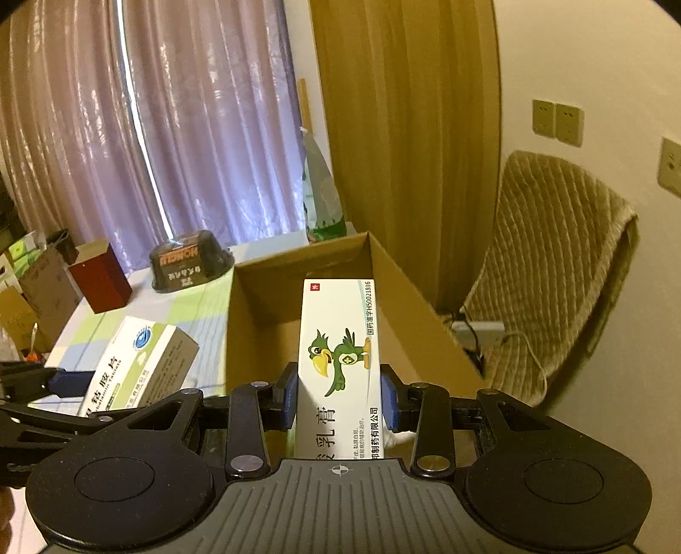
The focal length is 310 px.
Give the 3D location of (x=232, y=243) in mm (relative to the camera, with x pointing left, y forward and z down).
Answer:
(591, 1680, -288)

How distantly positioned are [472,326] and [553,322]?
246mm

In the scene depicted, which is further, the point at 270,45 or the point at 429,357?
the point at 270,45

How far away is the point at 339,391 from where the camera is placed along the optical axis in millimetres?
127

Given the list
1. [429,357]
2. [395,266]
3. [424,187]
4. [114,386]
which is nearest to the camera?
[114,386]

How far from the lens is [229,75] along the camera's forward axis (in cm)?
117.9

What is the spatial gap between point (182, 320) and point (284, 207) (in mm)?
1164

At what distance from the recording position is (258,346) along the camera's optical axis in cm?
48.2

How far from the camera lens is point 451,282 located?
103.4 cm

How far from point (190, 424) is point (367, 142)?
77.7 cm

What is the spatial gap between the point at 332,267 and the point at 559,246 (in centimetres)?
50.6

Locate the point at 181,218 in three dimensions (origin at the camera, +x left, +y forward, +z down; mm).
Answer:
(853, 1544, -413)

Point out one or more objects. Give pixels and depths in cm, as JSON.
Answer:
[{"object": "white parrot-printed ointment carton", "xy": [340, 362], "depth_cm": 13.3}]

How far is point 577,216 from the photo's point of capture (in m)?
0.508

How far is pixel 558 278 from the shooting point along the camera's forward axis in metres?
0.583

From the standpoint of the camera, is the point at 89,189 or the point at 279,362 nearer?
the point at 279,362

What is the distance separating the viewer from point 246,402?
85 millimetres

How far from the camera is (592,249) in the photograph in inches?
18.51
